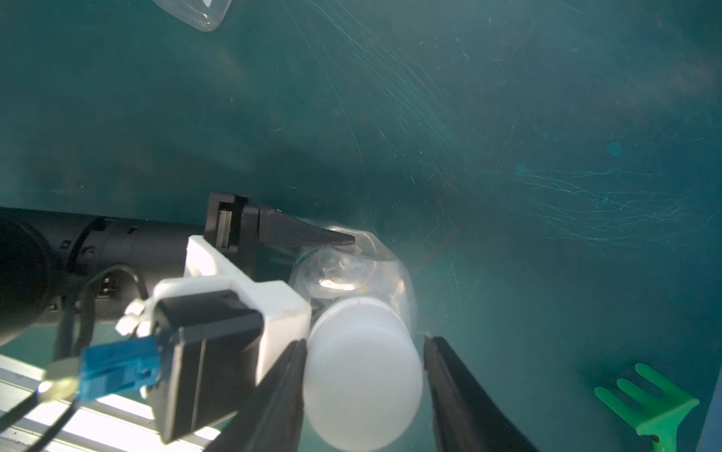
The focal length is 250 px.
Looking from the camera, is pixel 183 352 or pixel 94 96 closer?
pixel 183 352

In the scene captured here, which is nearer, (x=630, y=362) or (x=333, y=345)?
(x=333, y=345)

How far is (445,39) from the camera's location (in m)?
0.262

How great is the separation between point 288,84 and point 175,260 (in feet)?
0.566

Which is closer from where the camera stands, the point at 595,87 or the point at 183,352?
the point at 183,352

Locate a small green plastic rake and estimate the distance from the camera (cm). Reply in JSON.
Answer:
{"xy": [656, 406], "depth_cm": 25.5}

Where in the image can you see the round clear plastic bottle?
[351,269]

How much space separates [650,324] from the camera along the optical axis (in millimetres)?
296

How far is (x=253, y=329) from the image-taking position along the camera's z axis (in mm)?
92

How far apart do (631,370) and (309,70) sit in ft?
1.549

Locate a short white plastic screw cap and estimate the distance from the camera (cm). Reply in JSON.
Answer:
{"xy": [363, 375], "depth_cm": 8.7}

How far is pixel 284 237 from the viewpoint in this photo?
0.166m

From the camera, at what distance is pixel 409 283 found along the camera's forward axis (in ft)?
0.845

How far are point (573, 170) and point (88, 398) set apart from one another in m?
0.390

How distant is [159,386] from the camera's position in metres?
0.082

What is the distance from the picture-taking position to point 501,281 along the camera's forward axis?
271mm

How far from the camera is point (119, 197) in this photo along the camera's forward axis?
0.223 m

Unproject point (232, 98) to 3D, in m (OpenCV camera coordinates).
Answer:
(-0.120, -0.098, 0.235)

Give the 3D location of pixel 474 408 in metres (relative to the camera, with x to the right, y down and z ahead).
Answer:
(0.029, 0.046, 0.064)

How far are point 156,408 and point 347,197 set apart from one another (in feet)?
0.622
